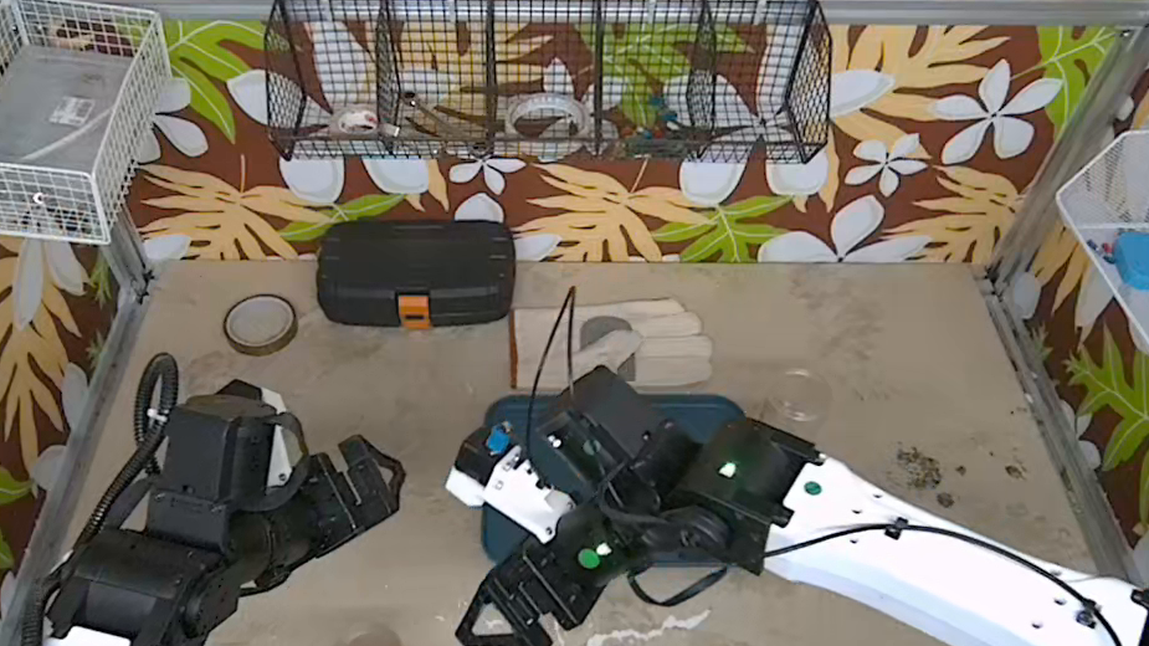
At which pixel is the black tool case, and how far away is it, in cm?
(425, 273), 115.1 cm
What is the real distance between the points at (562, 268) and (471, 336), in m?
0.17
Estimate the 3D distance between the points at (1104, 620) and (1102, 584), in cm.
2.6
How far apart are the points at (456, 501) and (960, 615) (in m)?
0.34
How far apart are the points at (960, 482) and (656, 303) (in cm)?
41.6
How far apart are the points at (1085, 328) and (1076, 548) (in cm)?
29.0
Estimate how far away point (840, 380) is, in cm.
113.0
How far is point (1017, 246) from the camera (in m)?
1.22
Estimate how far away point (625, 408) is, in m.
0.57
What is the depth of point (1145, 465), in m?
1.00
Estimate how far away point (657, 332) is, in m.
1.16
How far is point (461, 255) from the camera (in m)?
1.18
